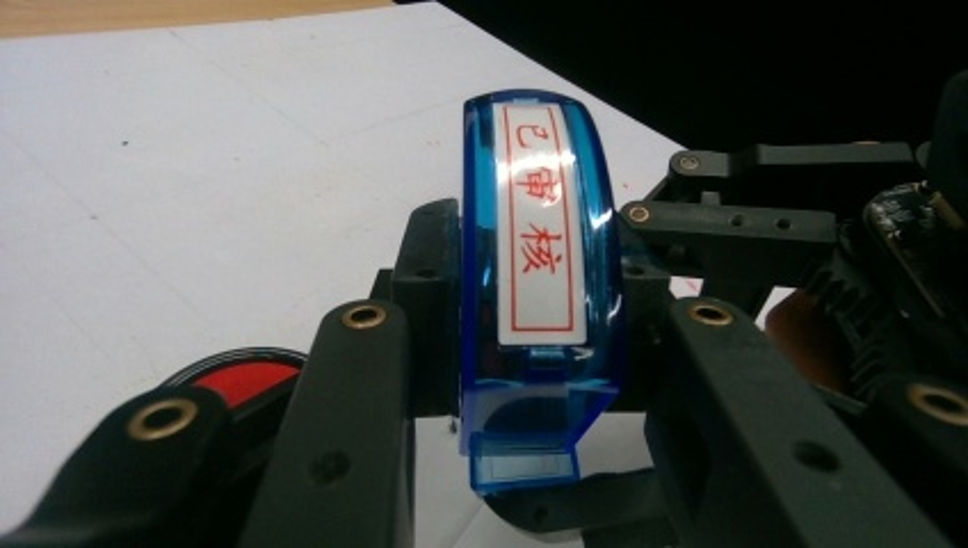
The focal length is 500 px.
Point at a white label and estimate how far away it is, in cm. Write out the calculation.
Location: (539, 227)
Edges: (498, 224), (578, 222)
Span in the image = √((578 - 498)² + (224 - 222)²) = 80 px
Real span ≈ 1.3 cm
Distance from the camera = focal length × real span / span in the image = 500 × 1.3 / 80 = 8.1 cm
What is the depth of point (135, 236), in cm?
20.3
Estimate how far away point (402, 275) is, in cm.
8.3
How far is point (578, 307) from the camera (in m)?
0.08
